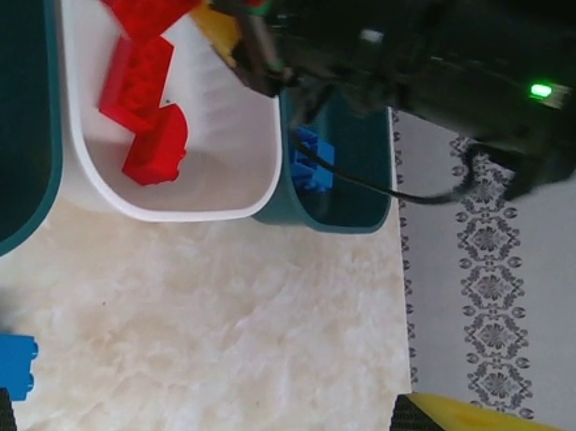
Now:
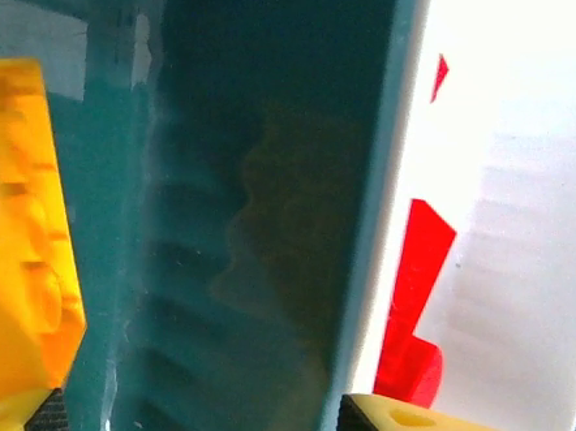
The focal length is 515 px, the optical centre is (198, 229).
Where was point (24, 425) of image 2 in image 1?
on the gripper
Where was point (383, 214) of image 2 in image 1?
out of view
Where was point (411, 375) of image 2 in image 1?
[164, 121]
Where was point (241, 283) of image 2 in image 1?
[12, 4]
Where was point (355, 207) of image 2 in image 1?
out of view
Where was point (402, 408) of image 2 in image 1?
on the gripper
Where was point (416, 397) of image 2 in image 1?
[169, 132]
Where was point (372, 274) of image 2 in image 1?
out of view
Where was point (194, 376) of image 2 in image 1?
[4, 65]
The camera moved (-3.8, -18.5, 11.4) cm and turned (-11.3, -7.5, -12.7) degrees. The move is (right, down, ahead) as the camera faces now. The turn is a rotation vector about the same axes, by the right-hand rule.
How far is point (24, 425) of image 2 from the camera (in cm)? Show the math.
Match in image 1: it moves with the camera, so can't triangulate
Depth: about 7.5 cm
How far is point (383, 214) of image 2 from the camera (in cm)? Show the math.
Match in image 1: out of view, so can't triangulate
Depth: about 9.7 cm
